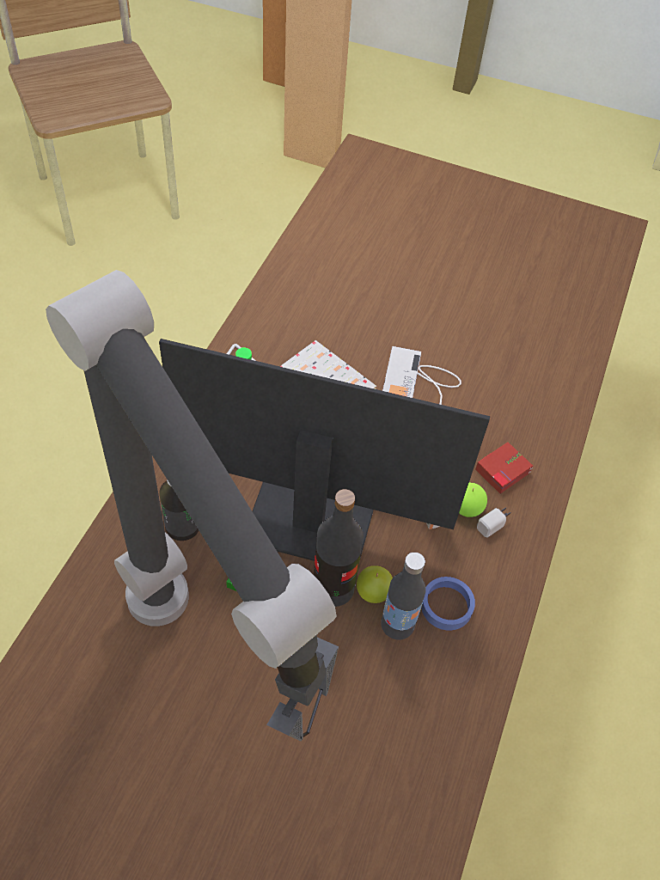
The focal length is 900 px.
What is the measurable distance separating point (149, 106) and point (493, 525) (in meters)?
1.917

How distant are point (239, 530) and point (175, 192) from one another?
2.400 m

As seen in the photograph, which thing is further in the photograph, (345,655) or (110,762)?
(345,655)

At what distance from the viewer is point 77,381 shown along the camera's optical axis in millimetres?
2785

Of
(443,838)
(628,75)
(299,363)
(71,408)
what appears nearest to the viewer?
(443,838)

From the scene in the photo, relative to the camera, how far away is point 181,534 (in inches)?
64.84

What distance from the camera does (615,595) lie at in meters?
2.453

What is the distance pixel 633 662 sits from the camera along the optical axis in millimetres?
2342

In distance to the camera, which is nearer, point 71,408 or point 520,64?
point 71,408

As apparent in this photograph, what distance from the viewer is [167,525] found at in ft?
5.385

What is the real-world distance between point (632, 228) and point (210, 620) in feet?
4.775

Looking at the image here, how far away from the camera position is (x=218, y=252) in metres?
3.160

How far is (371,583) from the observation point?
157.3cm

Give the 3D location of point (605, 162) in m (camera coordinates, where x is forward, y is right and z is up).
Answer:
(3.588, 1.094, 1.101)

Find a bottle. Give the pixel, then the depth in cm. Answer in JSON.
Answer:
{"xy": [339, 550], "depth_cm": 145.1}

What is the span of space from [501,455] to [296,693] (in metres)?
0.817

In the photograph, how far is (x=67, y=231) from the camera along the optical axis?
10.122 feet

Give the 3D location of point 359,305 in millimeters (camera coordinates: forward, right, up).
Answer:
(2050, 67, 305)
